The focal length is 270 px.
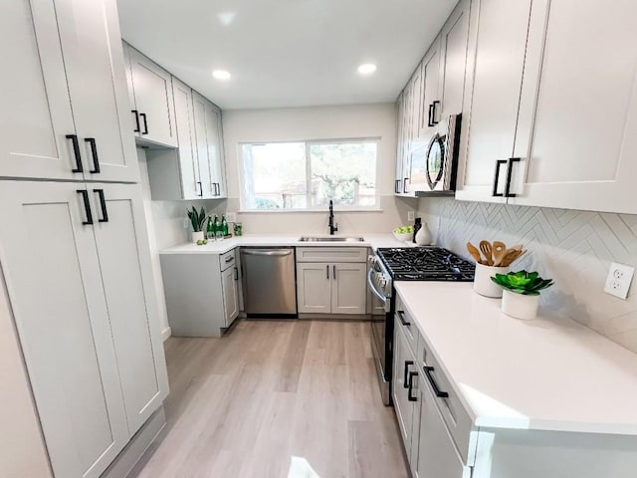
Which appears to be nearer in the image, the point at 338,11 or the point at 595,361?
the point at 595,361

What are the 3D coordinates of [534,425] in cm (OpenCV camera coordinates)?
(51, 44, 63)

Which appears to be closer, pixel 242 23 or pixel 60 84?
pixel 60 84

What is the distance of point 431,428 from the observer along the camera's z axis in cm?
101

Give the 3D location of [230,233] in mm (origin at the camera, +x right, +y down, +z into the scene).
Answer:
(-1152, -72, 3518)

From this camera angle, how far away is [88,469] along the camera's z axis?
1156 mm

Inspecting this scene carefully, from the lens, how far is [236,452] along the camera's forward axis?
1528mm

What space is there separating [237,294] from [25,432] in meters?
2.08

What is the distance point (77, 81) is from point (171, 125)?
51.0 inches

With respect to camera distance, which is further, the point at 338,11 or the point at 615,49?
the point at 338,11

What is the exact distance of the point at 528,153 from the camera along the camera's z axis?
0.95 metres

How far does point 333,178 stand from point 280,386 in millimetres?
2426

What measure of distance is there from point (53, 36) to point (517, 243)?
2.26 m

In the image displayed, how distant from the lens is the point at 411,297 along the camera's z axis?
1356 mm

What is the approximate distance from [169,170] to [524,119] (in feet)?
8.61

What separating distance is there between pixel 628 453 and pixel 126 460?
6.59ft

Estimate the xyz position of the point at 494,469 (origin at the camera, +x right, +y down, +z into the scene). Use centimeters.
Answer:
(46, 61, 71)

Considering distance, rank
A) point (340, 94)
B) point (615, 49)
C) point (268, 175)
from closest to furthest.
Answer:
point (615, 49), point (340, 94), point (268, 175)

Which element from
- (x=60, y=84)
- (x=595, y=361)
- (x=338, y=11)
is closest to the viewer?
(x=595, y=361)

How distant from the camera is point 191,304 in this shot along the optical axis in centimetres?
271

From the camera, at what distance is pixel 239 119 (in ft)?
11.0

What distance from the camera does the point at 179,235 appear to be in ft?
9.73

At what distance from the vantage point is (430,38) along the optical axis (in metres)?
1.83
